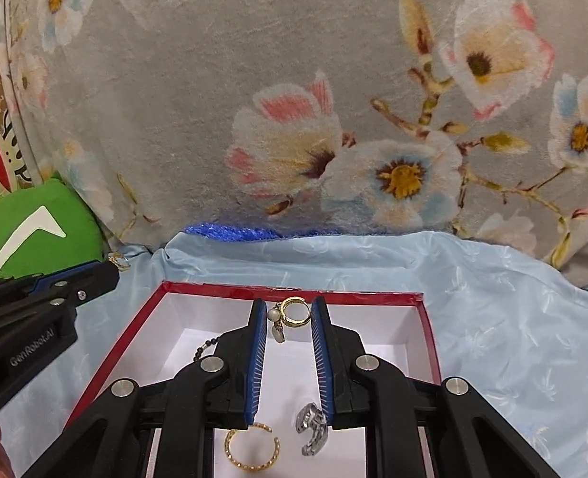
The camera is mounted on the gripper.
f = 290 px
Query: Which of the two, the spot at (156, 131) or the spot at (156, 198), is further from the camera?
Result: spot at (156, 198)
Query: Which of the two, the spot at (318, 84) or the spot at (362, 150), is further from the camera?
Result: spot at (362, 150)
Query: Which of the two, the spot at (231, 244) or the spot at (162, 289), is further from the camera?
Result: spot at (231, 244)
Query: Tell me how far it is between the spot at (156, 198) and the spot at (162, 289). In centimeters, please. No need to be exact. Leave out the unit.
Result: 21
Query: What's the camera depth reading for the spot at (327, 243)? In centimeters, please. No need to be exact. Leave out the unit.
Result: 44
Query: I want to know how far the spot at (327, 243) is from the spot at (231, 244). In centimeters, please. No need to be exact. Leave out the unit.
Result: 15
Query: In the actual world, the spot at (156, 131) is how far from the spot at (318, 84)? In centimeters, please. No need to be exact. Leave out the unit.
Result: 26
